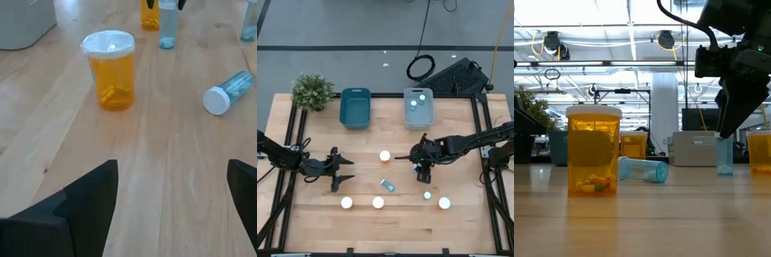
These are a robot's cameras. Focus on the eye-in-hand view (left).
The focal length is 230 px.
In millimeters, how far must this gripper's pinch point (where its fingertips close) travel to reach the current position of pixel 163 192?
67

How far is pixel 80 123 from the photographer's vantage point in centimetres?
23.0

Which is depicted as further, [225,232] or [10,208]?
[10,208]

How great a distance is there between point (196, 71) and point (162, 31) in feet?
0.27

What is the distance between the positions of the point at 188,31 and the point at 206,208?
307mm

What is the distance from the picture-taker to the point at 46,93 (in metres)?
0.27

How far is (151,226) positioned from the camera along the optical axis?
151 mm

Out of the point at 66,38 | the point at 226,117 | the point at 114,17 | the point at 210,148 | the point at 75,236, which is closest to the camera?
the point at 75,236

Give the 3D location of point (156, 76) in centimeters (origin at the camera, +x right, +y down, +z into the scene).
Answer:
(3.5, -6.4, 28.1)

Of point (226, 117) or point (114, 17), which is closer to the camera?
point (226, 117)

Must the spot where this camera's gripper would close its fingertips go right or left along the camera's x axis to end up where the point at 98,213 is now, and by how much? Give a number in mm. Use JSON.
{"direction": "left", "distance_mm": 32}

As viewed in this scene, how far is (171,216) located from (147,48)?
25.1cm

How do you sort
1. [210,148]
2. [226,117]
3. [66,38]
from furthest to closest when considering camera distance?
[66,38], [226,117], [210,148]

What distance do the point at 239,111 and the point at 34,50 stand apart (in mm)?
292

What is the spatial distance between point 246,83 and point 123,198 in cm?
17.2

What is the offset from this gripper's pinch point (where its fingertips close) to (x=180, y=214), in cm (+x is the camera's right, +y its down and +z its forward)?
(1.4, 3.9, 4.8)

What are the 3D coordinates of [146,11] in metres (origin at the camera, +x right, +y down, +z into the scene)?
(0.030, -0.186, 0.367)

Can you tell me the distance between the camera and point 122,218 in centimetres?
15.7

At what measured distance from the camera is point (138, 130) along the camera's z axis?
216mm

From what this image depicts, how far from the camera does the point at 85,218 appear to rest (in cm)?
7.0

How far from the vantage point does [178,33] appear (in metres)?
0.37

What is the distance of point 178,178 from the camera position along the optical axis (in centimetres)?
17.5

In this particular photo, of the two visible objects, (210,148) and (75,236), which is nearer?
(75,236)

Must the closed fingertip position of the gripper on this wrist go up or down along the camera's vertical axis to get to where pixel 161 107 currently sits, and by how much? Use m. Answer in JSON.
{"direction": "up", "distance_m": 0.042}

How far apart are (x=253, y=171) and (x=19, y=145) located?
19.4 cm

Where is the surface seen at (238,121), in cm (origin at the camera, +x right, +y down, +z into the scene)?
(10.8, -0.7, 21.5)

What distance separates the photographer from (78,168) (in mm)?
191
